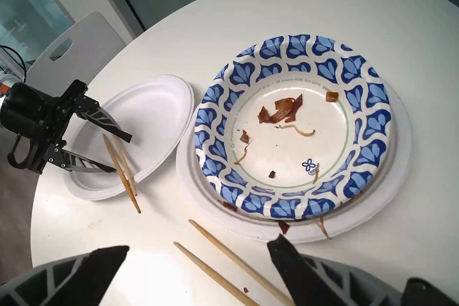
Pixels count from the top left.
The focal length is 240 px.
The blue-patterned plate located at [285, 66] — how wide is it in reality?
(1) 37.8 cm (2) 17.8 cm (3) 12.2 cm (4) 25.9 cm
2
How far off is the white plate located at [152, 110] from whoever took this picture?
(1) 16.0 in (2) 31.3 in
1
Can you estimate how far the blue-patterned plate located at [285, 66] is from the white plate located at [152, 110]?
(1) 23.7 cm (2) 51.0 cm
1
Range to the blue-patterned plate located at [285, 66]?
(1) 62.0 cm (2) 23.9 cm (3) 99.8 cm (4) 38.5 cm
2
